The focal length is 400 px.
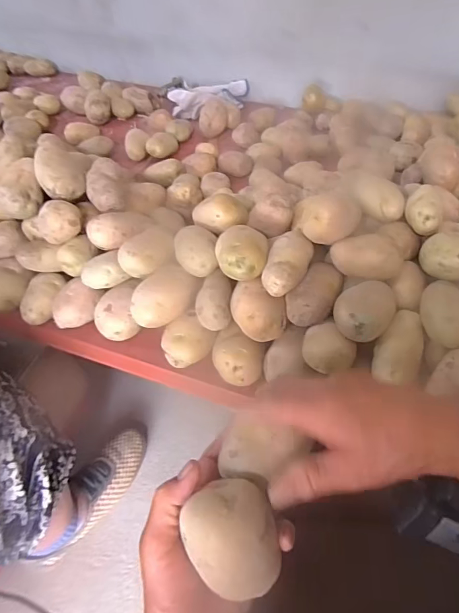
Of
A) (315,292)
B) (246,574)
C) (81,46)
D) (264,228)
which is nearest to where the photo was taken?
(246,574)

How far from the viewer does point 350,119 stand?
0.83 metres

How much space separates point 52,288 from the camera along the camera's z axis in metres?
0.54

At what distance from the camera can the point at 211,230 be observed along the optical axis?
48.7 centimetres

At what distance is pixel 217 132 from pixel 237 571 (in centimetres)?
81.6

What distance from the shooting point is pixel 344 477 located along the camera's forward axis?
249 mm

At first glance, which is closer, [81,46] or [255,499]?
[255,499]

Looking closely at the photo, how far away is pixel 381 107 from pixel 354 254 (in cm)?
64.5

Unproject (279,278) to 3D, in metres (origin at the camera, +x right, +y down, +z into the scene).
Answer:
(0.054, -0.031, 0.395)

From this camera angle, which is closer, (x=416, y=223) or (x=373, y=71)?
(x=416, y=223)

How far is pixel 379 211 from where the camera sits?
1.407 feet

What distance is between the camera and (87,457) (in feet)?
2.70

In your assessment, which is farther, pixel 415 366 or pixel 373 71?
pixel 373 71

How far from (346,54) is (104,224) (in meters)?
0.72

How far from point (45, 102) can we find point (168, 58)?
0.31m

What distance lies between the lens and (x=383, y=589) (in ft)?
1.82

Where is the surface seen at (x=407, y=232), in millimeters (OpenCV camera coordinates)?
(200, -85, 416)

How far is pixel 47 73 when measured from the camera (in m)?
1.14

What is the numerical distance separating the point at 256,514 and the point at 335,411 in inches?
3.10

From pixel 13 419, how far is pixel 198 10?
3.075 ft

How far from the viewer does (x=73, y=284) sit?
0.53 metres

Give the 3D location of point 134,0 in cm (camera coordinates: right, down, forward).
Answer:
(-21.6, -73.0, 93.4)

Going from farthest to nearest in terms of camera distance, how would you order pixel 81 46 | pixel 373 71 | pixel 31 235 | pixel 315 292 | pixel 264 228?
1. pixel 81 46
2. pixel 373 71
3. pixel 31 235
4. pixel 264 228
5. pixel 315 292
